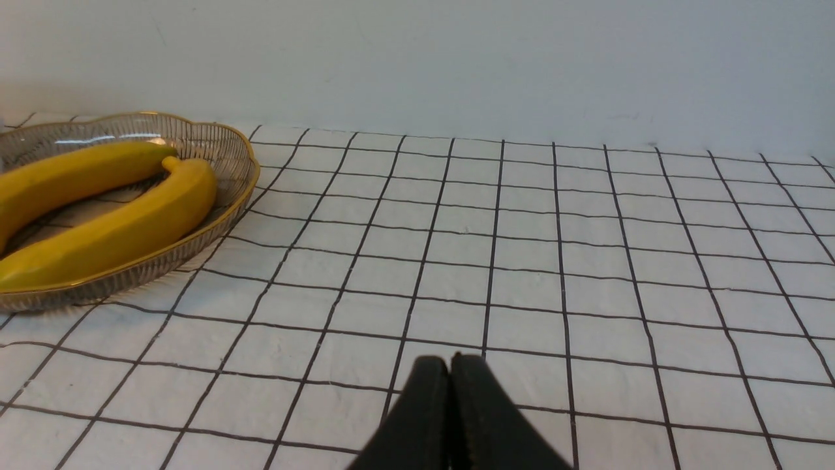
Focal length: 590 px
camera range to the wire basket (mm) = 478
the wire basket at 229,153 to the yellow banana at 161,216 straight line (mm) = 99
